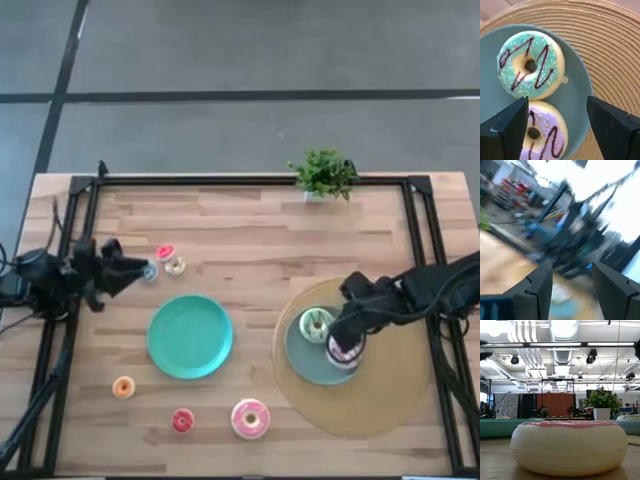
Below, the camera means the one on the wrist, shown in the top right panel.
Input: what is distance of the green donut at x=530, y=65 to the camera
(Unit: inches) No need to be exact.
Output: 7
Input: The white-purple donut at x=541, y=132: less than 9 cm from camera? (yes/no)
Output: no
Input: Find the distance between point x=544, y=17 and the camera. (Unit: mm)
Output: 190
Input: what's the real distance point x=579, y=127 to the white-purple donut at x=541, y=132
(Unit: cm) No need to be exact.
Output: 5
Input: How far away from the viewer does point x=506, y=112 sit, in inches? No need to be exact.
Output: 3
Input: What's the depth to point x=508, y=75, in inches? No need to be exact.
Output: 6
